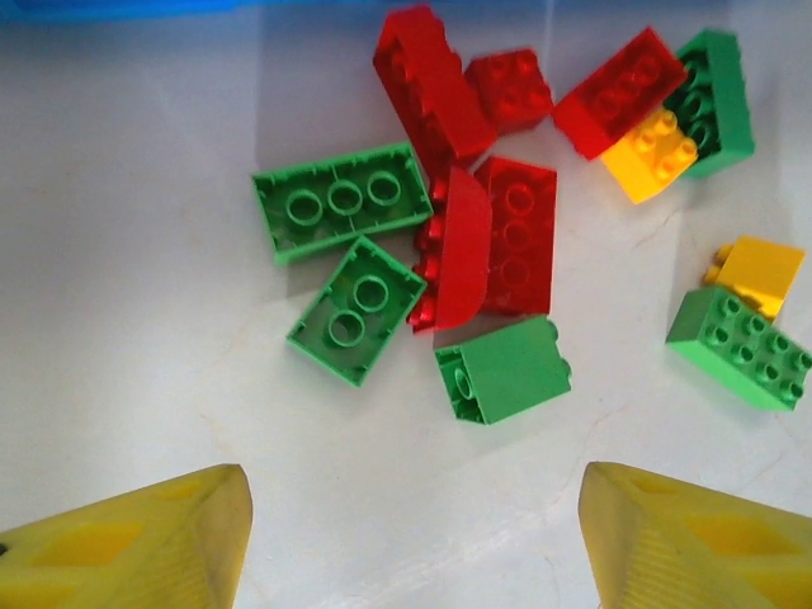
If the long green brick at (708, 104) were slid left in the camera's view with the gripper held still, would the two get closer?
Yes
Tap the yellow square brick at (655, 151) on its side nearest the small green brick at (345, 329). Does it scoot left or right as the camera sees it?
Right
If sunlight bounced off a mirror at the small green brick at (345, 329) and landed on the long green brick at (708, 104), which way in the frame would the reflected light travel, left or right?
Right
